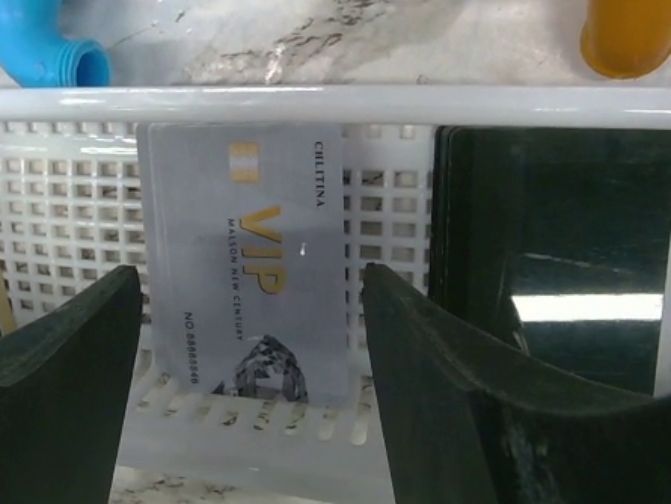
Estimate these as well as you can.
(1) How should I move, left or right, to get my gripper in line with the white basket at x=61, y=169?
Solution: left
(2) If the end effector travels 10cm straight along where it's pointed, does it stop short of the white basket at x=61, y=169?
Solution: no
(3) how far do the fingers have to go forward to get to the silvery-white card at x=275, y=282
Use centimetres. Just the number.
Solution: 1.5
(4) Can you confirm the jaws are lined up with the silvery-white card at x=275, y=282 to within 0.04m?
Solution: yes
